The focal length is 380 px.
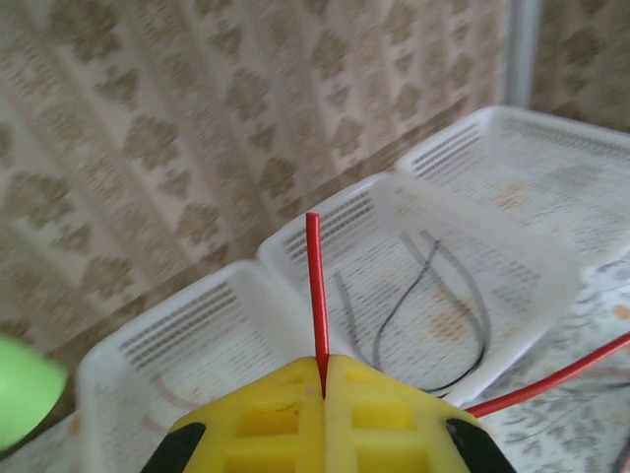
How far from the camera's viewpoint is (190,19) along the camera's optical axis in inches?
17.29

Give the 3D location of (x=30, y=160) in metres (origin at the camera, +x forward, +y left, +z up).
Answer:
(0.413, 0.314, 0.084)

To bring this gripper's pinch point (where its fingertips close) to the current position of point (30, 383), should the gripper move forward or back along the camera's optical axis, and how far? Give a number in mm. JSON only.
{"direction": "forward", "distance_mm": 255}

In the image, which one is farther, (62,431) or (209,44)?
(62,431)

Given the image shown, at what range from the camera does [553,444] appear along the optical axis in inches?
15.39

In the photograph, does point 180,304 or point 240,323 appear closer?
point 180,304

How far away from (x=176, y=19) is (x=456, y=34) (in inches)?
19.45

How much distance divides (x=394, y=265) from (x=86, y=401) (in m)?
0.453

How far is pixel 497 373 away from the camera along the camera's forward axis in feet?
1.161

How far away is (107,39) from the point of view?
405 mm

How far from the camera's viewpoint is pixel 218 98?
1.633 feet

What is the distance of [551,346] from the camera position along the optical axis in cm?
46.5

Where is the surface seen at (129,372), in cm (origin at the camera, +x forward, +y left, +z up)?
(52.1, 25.9, -18.6)

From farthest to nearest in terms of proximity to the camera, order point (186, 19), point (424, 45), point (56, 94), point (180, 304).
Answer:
1. point (424, 45)
2. point (180, 304)
3. point (186, 19)
4. point (56, 94)

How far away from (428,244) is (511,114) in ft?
0.986

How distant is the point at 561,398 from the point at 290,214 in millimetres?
448

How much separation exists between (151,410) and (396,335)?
1.138 feet

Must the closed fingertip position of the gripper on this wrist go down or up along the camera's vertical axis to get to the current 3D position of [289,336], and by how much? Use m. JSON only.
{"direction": "down", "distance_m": 0.092}

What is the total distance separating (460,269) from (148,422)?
18.79 inches

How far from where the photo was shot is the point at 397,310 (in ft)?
1.804

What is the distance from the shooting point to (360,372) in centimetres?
8.2

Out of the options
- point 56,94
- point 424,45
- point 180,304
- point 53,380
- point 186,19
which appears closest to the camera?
point 53,380

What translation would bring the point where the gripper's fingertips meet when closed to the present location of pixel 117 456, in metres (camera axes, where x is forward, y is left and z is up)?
(0.318, 0.220, -0.204)

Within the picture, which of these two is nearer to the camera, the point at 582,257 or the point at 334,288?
the point at 582,257

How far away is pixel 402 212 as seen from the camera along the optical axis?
2.057 ft

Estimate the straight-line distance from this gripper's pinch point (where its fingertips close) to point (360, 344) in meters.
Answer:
0.447

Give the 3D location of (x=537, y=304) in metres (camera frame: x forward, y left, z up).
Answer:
(0.463, -0.267, -0.081)
